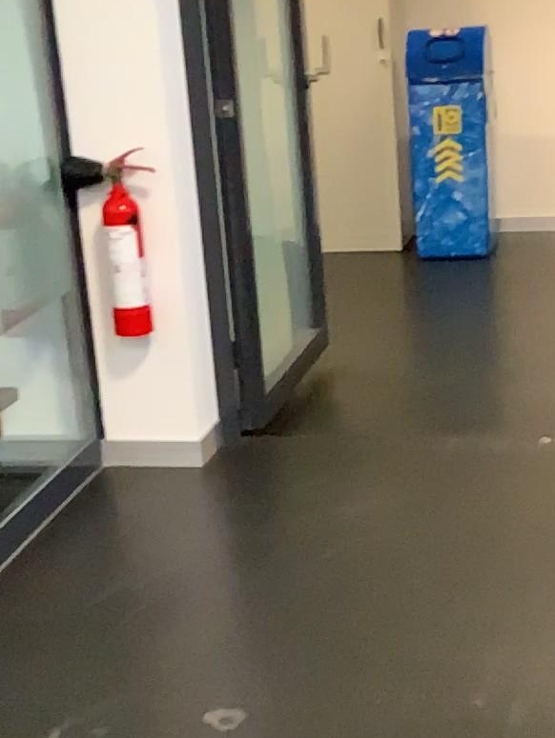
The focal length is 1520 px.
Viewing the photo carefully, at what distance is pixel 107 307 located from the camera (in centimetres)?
438

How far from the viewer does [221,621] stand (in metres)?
3.42

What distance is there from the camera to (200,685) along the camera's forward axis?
3.13 m

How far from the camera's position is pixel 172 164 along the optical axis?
166 inches

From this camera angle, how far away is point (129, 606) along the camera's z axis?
11.6 feet

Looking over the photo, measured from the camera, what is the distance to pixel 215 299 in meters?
4.44

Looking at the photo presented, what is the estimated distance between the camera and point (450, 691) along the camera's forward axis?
118 inches

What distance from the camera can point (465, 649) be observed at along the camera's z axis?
3.17 m
